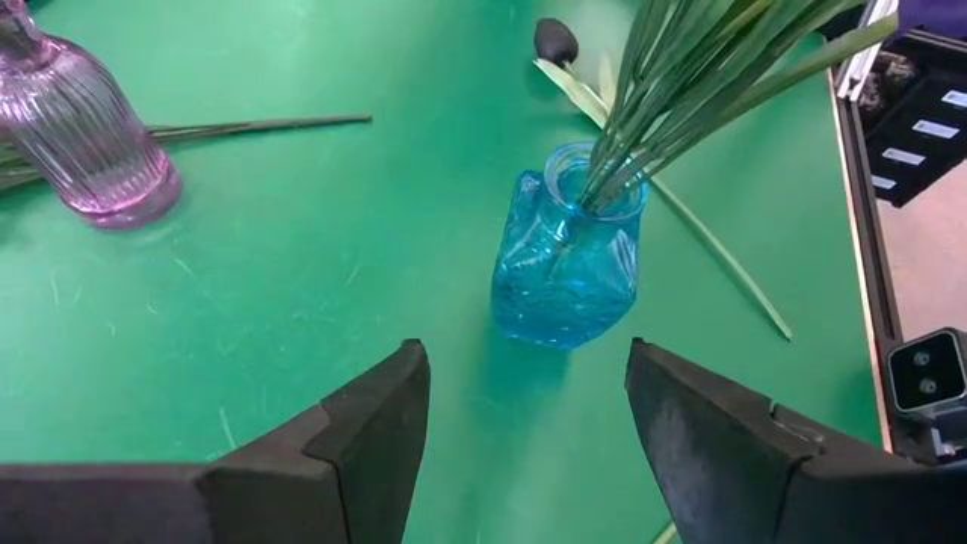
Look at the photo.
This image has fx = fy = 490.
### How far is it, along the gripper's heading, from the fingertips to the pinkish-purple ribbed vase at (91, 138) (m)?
0.178 m.

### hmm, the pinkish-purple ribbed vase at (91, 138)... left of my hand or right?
Left.

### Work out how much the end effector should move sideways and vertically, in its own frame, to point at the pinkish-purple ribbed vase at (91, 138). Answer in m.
Left by 0.229 m, then up by 0.036 m.

